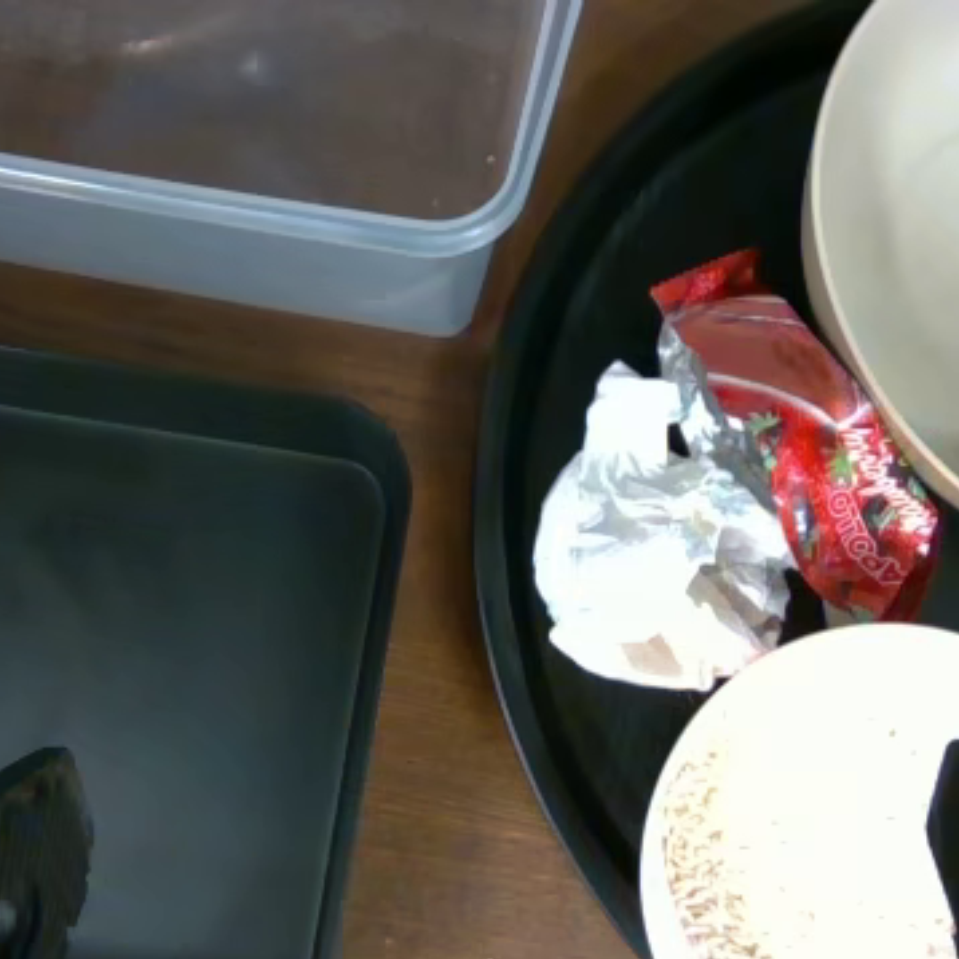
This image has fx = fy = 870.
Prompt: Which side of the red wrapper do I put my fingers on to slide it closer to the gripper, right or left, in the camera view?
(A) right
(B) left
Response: A

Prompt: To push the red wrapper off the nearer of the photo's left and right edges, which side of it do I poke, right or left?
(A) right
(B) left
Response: B

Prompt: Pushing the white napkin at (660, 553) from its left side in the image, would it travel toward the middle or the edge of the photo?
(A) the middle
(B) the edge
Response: B

